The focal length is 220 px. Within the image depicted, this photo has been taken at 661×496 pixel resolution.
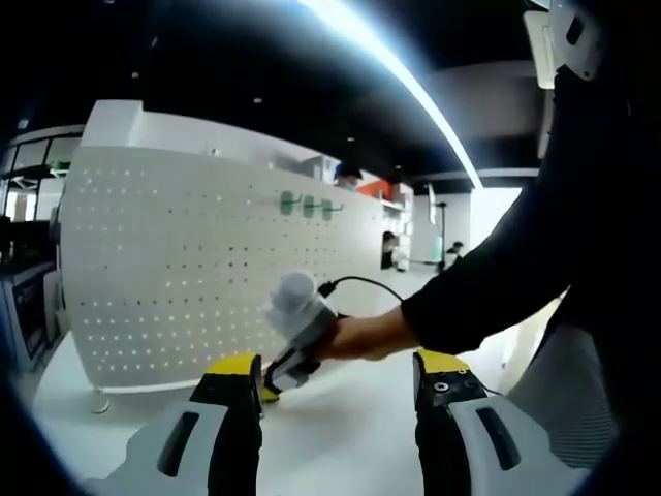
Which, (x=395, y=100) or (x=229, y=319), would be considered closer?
(x=229, y=319)

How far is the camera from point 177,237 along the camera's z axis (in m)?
0.255

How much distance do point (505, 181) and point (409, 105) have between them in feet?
11.212

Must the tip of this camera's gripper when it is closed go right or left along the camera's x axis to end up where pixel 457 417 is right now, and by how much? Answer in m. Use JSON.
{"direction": "right", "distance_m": 0.040}

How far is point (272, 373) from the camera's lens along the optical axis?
24.9 cm

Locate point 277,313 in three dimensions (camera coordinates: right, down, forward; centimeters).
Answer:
(-6.1, 6.6, 22.7)

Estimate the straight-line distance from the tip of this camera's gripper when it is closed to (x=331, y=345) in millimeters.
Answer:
118

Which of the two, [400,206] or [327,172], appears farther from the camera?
[400,206]

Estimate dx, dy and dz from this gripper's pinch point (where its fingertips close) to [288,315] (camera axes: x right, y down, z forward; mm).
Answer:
(-45, 17, 99)

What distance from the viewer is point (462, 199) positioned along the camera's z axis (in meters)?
4.688

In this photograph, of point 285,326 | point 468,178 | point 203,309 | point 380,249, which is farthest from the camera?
point 468,178

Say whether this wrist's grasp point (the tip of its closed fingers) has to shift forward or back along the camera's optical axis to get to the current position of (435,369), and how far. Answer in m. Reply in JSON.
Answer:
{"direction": "back", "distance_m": 0.046}

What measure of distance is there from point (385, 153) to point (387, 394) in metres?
4.092

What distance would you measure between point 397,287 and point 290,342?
3.563 ft

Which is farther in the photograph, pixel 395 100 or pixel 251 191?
pixel 395 100

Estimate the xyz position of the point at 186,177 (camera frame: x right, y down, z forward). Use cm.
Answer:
(-21.5, -11.0, 25.4)

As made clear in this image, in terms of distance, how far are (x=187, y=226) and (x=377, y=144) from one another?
3782mm

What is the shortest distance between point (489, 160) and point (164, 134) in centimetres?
559.0

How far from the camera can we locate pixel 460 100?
6.803ft

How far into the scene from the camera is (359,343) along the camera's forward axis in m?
0.230

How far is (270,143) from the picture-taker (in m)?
2.844

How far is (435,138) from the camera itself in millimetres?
3152

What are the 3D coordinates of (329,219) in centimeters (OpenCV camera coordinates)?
(-0.8, -7.0, 46.7)

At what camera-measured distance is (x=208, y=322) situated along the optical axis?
0.959 feet

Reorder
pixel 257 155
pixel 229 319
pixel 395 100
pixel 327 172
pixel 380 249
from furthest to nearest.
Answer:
1. pixel 327 172
2. pixel 257 155
3. pixel 395 100
4. pixel 380 249
5. pixel 229 319

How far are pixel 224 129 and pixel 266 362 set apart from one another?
118.99 inches

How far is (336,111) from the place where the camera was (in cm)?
255.3
